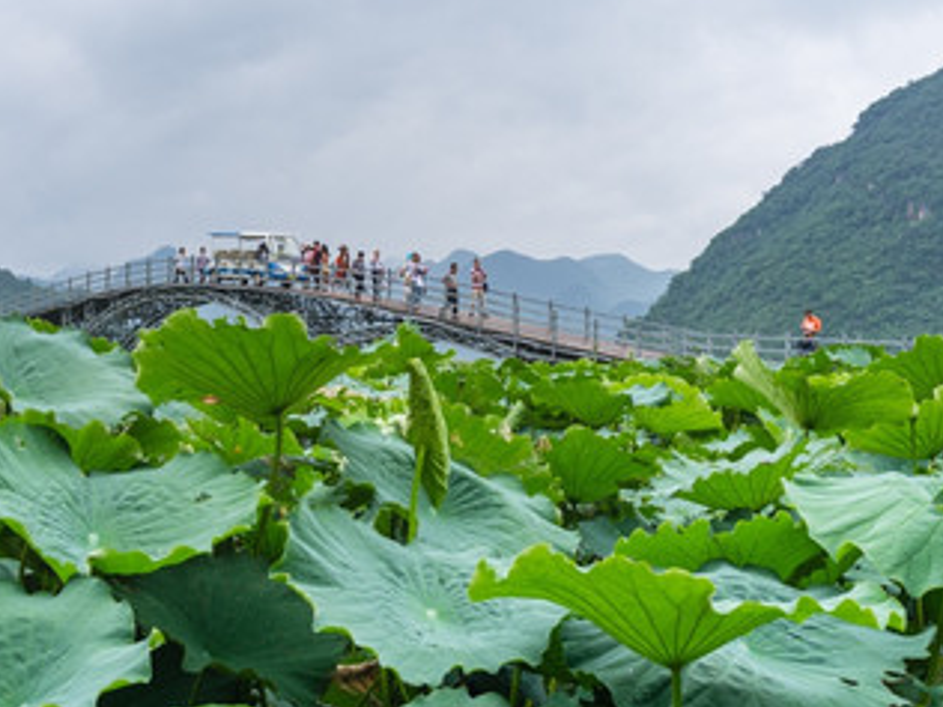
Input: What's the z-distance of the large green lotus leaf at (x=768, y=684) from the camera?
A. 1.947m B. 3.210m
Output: A.
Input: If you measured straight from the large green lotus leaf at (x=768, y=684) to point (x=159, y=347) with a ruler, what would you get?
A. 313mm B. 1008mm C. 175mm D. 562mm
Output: B.
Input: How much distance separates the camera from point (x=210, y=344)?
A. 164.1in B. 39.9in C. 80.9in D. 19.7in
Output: C.
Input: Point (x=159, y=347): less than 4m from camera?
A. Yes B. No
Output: A.
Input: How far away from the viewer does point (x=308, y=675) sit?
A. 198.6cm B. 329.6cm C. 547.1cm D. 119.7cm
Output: A.
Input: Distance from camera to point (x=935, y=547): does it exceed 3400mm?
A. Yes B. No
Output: B.
